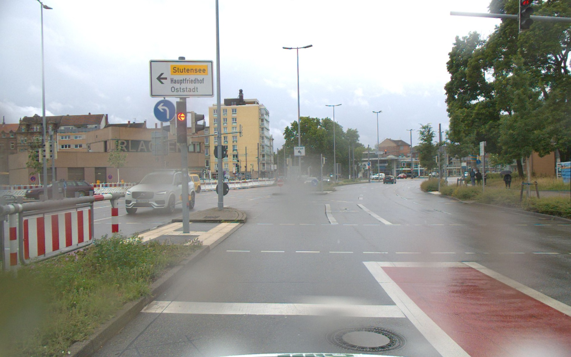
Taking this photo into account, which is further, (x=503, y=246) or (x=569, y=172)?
(x=569, y=172)

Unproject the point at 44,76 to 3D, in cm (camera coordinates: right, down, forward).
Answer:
(-1589, -614, 3109)

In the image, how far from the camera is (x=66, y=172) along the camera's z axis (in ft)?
178

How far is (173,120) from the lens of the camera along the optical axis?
42.7 ft

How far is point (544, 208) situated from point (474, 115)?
97.6 ft

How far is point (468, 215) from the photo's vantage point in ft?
63.0

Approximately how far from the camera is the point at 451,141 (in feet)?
111

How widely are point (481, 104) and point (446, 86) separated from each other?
720 centimetres

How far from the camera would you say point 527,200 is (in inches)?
820

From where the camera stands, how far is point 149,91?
1282 cm

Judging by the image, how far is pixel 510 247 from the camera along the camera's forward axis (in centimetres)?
1048

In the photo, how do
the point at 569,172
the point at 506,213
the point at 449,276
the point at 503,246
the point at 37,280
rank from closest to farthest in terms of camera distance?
the point at 37,280 → the point at 449,276 → the point at 503,246 → the point at 506,213 → the point at 569,172

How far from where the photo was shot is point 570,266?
824 cm

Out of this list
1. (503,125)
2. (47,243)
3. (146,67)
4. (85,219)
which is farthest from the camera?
(503,125)

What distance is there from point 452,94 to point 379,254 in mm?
47570

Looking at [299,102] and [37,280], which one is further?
[299,102]

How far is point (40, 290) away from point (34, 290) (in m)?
0.24

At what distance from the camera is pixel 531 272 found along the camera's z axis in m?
7.77

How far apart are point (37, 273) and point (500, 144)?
21.1 m

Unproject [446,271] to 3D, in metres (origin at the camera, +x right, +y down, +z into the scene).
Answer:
(2.55, 1.48, 7.84)

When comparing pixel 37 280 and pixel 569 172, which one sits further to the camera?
pixel 569 172

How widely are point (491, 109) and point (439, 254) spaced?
134 feet

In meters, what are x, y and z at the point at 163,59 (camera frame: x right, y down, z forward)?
(-3.45, -3.02, 13.11)
